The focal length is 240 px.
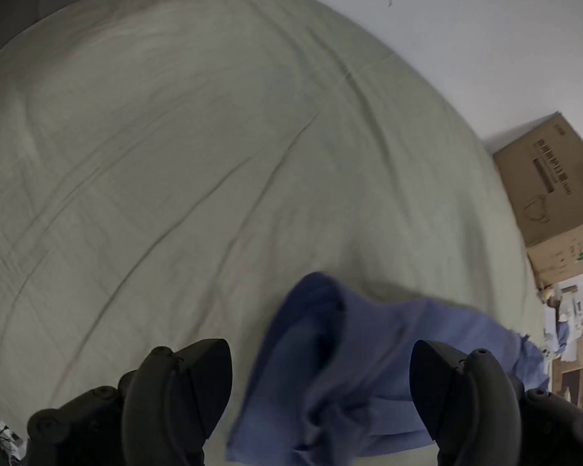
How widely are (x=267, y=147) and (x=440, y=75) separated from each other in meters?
1.03

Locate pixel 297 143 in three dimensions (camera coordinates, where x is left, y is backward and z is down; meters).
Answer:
(-0.005, -0.218, -0.087)

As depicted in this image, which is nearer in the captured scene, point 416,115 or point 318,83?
point 318,83

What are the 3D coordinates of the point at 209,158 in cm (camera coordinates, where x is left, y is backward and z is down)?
(6.5, -17.2, -5.7)

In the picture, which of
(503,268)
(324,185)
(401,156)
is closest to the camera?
(324,185)

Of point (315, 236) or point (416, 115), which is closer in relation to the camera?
point (315, 236)

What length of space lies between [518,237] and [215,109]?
3.211 feet

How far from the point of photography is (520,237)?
1.993ft

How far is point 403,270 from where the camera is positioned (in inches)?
8.50

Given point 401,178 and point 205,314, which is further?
point 401,178

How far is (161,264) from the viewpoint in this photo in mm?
130

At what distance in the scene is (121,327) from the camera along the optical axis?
10.6 cm

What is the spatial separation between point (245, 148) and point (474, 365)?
0.20m

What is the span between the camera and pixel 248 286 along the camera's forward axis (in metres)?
0.15

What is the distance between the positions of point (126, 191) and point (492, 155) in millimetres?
1467

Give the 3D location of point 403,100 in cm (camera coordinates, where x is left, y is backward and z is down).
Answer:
(-23.6, -42.6, -29.5)

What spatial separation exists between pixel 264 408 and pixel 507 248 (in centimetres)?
67.9

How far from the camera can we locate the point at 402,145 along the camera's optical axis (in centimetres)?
32.1

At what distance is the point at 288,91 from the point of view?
0.25 metres

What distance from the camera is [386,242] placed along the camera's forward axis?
219 millimetres

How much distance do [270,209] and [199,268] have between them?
69 millimetres

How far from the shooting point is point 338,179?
0.22m

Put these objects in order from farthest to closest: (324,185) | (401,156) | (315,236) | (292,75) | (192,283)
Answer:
(401,156), (292,75), (324,185), (315,236), (192,283)
